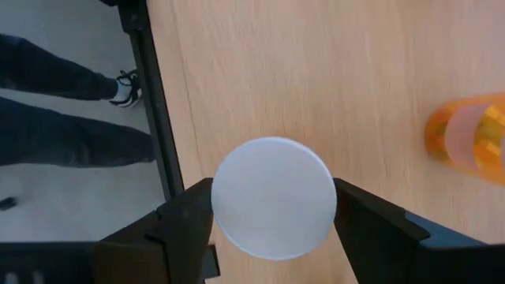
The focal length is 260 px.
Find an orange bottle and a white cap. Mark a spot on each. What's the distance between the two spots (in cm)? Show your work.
Orange bottle: pixel (465, 125), depth ≈ 10.5 cm
White cap: pixel (274, 193), depth ≈ 9.0 cm
Difference in the image plane ≈ 8.5 cm
Depth difference = 10.5 - 9.0 = 1.5 cm
Total distance = √(difference in the image plane² + depth difference²) = √(8.5² + 1.5²) = 8.6 cm
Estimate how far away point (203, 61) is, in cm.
15.6
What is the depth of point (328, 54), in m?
0.142
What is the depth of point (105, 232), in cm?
114.9
